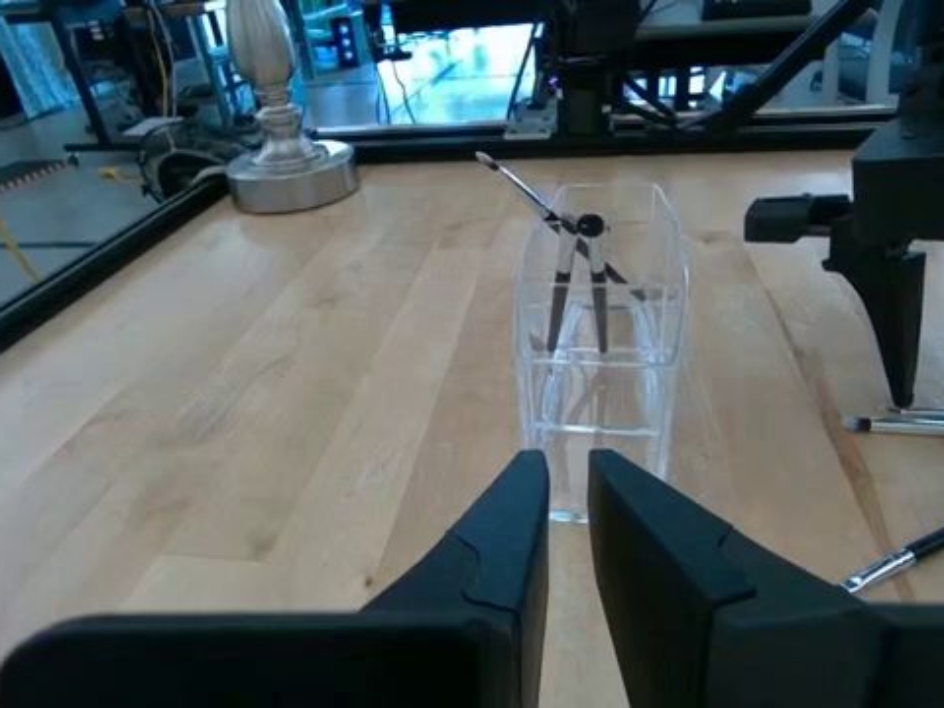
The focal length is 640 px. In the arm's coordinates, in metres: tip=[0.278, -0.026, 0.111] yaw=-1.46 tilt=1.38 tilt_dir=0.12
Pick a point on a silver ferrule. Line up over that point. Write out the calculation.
Silver ferrule: at (899, 561)
Spot straight below the gripper: below the picture
Error right in the picture ≈ 0.129 m
Error up in the picture ≈ 0.072 m
Picture right, in the arm's axes = (cos(yaw), sin(yaw)) = (cos(-1.46), sin(-1.46)) = (0.111, -0.994)
Picture up, in the arm's axes = (-sin(yaw), cos(yaw)) = (0.994, 0.111)
Move = error right × picture right + error up × picture up = 0.129 × (0.111, -0.994) + 0.072 × (0.994, 0.111) = (0.086, -0.120) m
Target = tip + move = (0.278, -0.026) + (0.086, -0.120) = (0.364, -0.146) m
Length of the move = √(0.086² + (-0.120)²) = 0.148 m
Already lined up (within 0.02 m)? 0.148 ≥ 0.02, so no
